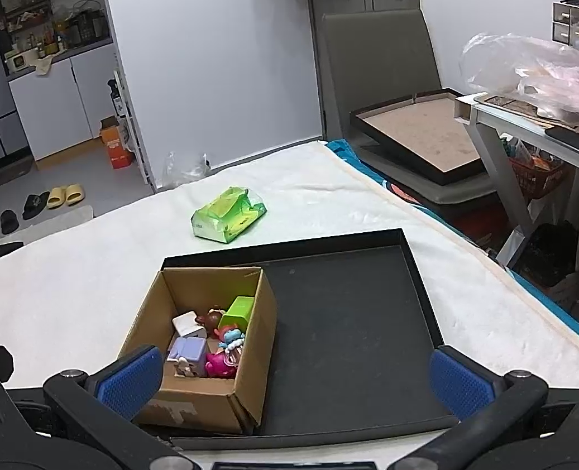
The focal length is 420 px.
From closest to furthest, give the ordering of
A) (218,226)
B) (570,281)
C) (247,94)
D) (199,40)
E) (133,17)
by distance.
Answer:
(218,226)
(570,281)
(133,17)
(199,40)
(247,94)

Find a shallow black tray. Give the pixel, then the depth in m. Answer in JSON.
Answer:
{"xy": [349, 331], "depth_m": 0.573}

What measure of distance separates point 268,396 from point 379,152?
795mm

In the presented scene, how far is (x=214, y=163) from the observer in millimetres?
2022

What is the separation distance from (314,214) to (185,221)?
0.28 meters

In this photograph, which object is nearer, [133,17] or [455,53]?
[455,53]

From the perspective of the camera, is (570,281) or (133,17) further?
(133,17)

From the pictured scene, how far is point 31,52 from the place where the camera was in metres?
2.34

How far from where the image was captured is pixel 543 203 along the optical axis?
0.90m

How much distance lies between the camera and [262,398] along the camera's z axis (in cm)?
46.7

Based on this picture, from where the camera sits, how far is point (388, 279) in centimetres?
64.6

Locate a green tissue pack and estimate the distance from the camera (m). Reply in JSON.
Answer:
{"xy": [230, 212], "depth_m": 0.840}

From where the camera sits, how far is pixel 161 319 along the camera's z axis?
0.56 m

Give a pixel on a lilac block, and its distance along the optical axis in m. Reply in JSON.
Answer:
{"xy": [186, 352], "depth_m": 0.516}

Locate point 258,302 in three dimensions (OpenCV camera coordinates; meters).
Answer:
(-0.038, 0.082, 0.505)

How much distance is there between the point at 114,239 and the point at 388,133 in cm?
72.7

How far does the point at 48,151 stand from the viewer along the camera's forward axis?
8.791 feet

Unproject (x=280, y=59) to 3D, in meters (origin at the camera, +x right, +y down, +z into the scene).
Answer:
(-0.048, -0.861, 1.914)

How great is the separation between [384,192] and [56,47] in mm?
2894

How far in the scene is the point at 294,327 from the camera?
1.949 feet

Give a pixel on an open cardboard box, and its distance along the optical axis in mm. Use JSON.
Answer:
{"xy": [256, 322], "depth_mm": 489}
